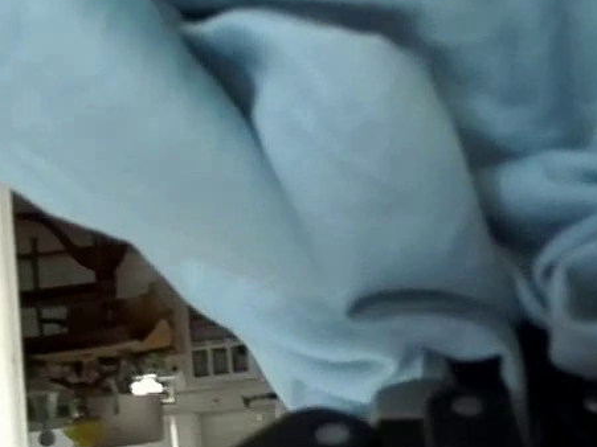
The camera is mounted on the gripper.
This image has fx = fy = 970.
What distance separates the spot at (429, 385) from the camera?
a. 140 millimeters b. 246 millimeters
a. 140 millimeters
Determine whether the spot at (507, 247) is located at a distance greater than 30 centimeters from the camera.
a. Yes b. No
b. No
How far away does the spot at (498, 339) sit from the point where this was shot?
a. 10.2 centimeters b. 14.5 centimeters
b. 14.5 centimeters
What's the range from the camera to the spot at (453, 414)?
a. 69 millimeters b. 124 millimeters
b. 124 millimeters
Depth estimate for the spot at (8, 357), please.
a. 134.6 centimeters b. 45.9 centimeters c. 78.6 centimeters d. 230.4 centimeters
d. 230.4 centimeters
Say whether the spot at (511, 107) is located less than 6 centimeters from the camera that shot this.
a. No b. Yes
a. No
